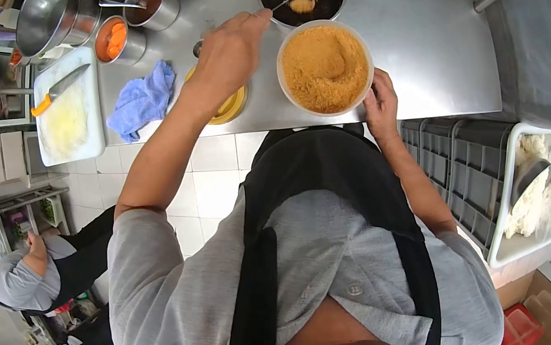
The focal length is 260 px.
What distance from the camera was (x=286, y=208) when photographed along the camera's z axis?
26.2 cm

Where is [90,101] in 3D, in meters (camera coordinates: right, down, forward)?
(-0.508, -0.181, 0.543)

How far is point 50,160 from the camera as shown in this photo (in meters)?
0.642

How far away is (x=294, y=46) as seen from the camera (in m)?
0.347

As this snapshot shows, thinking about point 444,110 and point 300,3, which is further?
point 444,110

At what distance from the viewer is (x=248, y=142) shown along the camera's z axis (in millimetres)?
1379

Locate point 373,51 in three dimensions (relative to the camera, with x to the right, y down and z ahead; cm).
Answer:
(20.1, -23.2, 43.9)

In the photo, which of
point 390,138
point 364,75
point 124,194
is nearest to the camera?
point 124,194

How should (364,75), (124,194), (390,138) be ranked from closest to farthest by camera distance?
(124,194)
(364,75)
(390,138)

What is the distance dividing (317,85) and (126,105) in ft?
1.489

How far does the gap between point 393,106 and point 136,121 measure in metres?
0.550

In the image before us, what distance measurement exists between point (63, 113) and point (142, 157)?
1.799ft

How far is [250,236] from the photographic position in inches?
9.36

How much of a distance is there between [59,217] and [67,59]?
1.767 meters

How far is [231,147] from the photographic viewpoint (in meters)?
1.398

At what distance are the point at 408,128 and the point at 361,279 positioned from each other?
45.79 inches

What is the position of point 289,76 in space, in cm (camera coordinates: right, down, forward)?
(2.5, -15.5, 39.3)

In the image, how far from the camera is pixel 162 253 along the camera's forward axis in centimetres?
26.4

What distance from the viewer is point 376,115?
40.2 centimetres

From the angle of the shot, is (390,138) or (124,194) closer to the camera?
(124,194)

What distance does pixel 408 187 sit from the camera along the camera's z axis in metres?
0.404

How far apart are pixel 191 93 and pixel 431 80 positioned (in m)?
0.468

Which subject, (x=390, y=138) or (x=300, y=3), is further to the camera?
(x=390, y=138)
